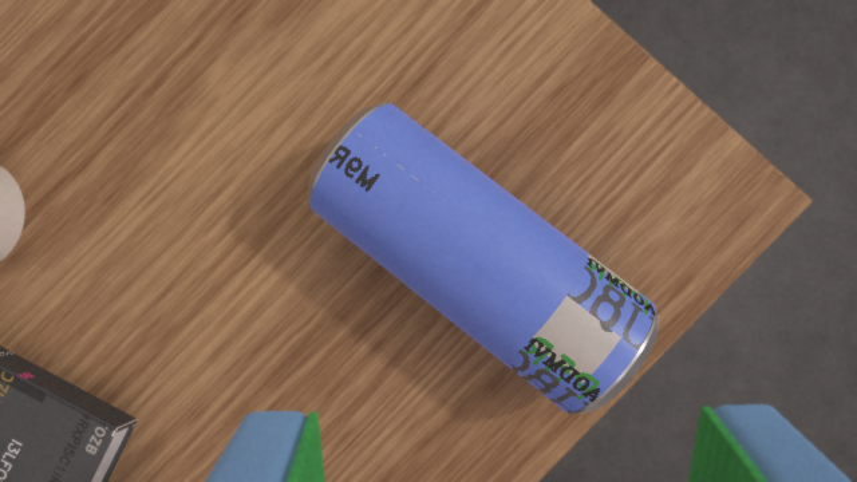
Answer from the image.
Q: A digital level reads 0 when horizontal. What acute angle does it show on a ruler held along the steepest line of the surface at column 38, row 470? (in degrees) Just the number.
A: 0
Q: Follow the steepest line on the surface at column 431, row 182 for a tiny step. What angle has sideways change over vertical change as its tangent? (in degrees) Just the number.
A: 70
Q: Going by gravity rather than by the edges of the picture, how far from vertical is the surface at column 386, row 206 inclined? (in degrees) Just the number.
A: 73
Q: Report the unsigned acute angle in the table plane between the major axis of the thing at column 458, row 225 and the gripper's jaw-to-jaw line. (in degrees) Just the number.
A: 39
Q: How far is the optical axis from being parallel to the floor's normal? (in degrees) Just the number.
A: 5
